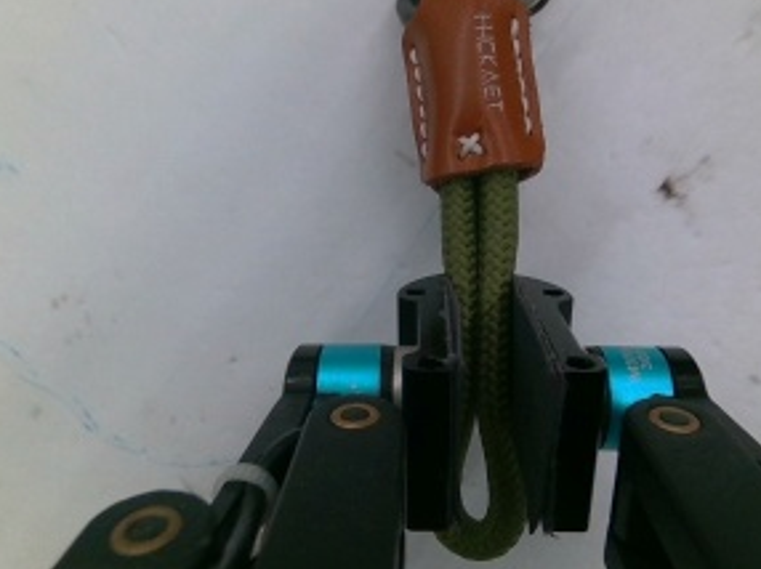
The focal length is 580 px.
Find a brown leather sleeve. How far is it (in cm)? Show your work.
Pixel: (466, 46)
Edges: (408, 88), (534, 72)
Size in the image = √((534 - 408)² + (88 - 72)²) = 127 px
Actual size ≈ 2.1 cm
Distance from the camera = focal length × actual size / size in the image = 580 × 2.1 / 127 = 9.6 cm
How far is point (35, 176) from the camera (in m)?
0.135
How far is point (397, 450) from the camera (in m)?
0.062
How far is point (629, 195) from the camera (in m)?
0.124
